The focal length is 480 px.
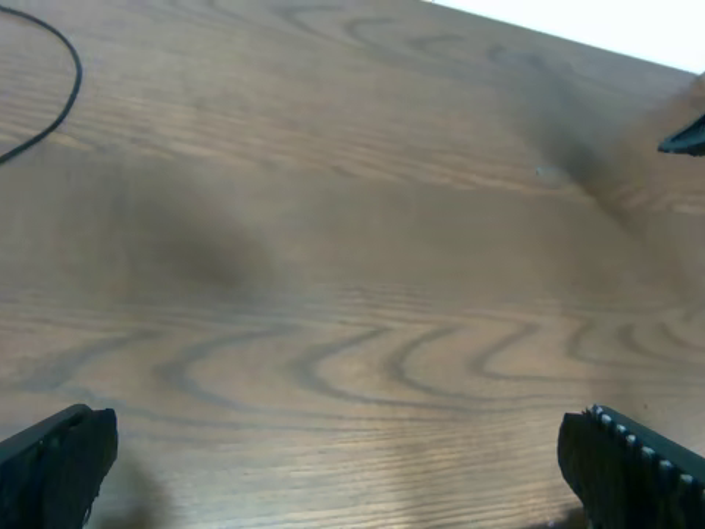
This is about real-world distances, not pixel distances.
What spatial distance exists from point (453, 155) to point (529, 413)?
326mm

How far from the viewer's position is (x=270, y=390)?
1.367ft

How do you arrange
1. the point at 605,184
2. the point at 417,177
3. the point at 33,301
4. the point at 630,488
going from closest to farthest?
the point at 630,488 → the point at 33,301 → the point at 417,177 → the point at 605,184

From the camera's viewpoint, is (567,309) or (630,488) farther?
(567,309)

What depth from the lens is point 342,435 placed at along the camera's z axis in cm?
42.3

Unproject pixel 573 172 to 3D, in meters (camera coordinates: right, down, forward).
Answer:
(0.321, -0.133, 0.698)

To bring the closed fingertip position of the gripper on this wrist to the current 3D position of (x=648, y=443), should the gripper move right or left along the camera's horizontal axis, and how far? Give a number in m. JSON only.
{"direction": "right", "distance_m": 0.050}

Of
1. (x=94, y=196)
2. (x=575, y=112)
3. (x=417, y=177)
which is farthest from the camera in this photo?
(x=575, y=112)

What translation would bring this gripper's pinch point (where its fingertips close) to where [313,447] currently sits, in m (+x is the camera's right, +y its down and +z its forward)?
(-0.031, 0.124, 0.315)

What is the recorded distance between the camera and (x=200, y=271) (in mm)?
437

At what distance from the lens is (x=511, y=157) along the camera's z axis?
2.175 feet

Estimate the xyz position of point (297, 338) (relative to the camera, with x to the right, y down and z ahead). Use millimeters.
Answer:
(-52, 69, 445)

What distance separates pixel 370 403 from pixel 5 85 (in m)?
0.458

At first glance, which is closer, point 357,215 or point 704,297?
point 357,215

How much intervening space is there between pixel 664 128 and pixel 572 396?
1.902ft

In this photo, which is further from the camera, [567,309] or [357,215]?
[567,309]

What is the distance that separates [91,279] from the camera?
0.399 meters

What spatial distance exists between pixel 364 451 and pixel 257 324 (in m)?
0.150

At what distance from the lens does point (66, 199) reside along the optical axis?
1.373ft

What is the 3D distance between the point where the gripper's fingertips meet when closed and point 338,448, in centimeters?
34.7

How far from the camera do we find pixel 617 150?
763 millimetres

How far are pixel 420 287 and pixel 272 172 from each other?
20.1 centimetres

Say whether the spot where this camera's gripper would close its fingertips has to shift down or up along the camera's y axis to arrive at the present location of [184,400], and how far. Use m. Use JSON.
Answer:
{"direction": "down", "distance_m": 0.078}

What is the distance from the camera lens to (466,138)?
64.5cm

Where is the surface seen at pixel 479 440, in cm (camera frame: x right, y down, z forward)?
(12.4, 17.3, 47.0)

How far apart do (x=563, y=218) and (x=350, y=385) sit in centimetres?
39.3

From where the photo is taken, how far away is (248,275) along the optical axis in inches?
17.79
